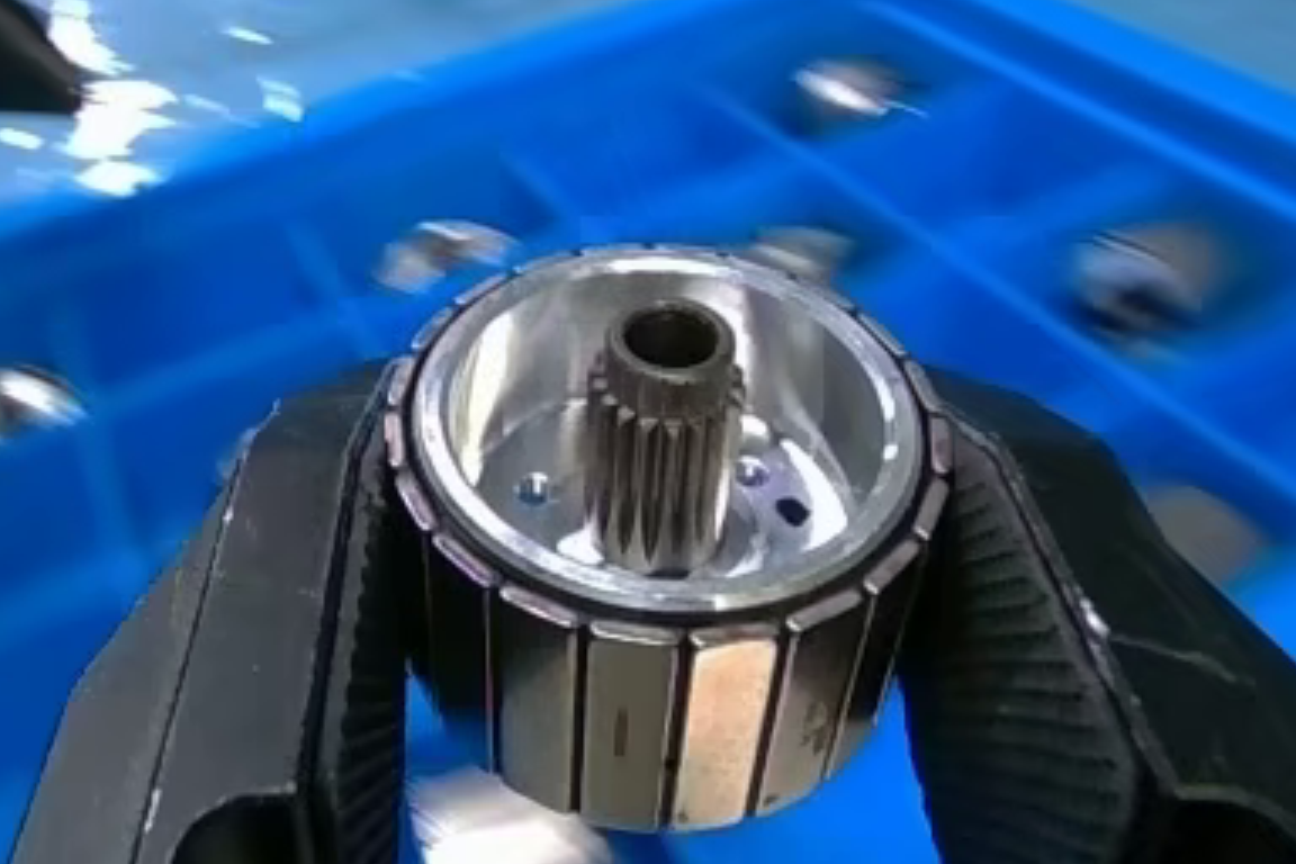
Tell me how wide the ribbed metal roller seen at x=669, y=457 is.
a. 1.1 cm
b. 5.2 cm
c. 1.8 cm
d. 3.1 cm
d
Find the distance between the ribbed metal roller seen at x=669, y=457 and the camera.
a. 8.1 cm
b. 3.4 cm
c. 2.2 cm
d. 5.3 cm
a
